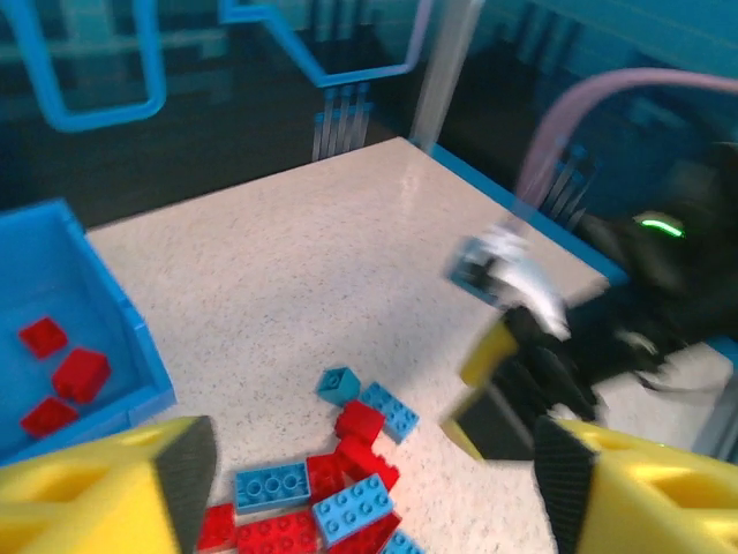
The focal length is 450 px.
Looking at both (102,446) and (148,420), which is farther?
(148,420)

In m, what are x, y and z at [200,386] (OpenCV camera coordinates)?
(-0.180, 0.117, 0.476)

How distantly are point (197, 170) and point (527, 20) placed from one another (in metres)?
0.59

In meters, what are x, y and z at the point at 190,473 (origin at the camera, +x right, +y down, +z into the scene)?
(-0.033, 0.036, 0.082)

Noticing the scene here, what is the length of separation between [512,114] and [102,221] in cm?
70.4

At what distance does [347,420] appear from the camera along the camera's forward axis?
446 millimetres

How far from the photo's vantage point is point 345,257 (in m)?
0.66

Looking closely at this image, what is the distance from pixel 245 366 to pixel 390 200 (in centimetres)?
40.7

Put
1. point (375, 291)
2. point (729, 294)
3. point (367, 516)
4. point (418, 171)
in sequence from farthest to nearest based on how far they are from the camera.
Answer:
point (418, 171) > point (375, 291) > point (367, 516) > point (729, 294)

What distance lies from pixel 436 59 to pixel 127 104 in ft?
1.89

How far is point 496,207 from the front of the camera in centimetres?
83.2

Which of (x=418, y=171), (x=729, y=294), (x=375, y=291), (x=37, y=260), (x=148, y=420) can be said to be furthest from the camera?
(x=418, y=171)

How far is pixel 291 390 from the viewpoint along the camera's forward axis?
49.3 cm

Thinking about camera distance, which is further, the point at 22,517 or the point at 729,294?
the point at 729,294

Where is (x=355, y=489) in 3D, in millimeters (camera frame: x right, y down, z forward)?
(-11, 185, 388)

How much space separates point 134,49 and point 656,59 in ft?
2.28

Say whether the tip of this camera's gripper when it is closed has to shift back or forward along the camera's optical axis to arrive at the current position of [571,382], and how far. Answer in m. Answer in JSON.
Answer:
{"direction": "forward", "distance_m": 0.161}

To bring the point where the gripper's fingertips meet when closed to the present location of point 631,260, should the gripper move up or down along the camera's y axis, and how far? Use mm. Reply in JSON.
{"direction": "up", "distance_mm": 42}

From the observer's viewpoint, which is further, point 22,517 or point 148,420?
point 148,420

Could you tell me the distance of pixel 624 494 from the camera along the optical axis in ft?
0.20

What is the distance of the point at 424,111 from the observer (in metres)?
0.93

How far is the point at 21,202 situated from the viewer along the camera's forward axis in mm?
529

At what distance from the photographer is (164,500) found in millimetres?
72

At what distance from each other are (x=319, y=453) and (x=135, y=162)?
17.58 inches

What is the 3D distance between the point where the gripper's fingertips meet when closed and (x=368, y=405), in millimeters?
396

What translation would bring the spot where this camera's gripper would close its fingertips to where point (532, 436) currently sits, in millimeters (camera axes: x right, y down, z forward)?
(94, 59, 167)

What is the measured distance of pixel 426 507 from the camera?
43.0 centimetres
